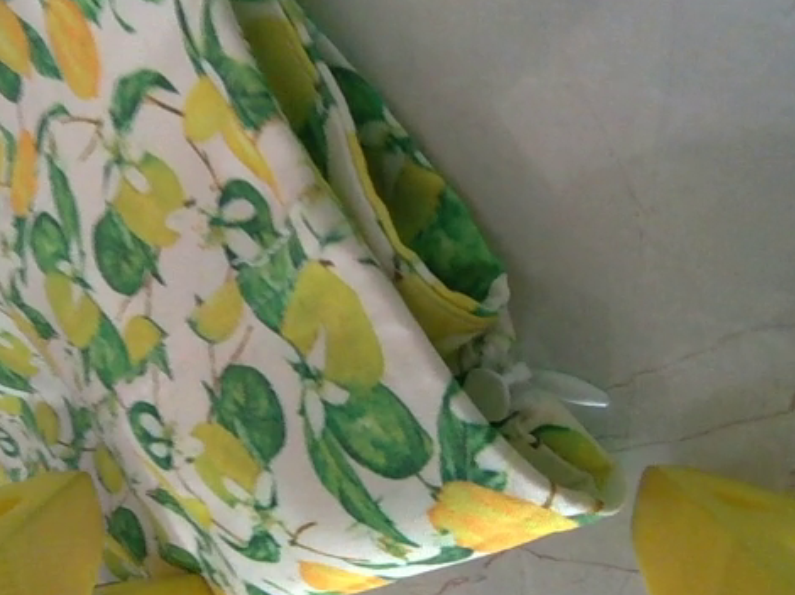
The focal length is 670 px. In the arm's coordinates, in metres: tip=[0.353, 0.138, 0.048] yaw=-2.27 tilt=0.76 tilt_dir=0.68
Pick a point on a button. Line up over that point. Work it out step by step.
Button: at (489, 391)
Spot straight below the gripper: (414, 468)
Error right in the picture ≈ 0.007 m
Error up in the picture ≈ 0.012 m
Picture right, in the arm's axes = (cos(yaw), sin(yaw)) = (cos(-2.27), sin(-2.27)) = (-0.644, -0.765)
Picture up, in the arm's axes = (-sin(yaw), cos(yaw)) = (0.765, -0.644)
Move = error right * picture right + error up * picture up = 0.007 * (-0.644, -0.765) + 0.012 * (0.765, -0.644) = (0.005, -0.013) m
Goal = tip + move = (0.353, 0.138) + (0.005, -0.013) = (0.358, 0.125) m
Length of the move = sqrt(0.005^2 + (-0.013)^2) = 0.014 m
Already lined up (within 0.02 m)? 0.014 < 0.02, so yes
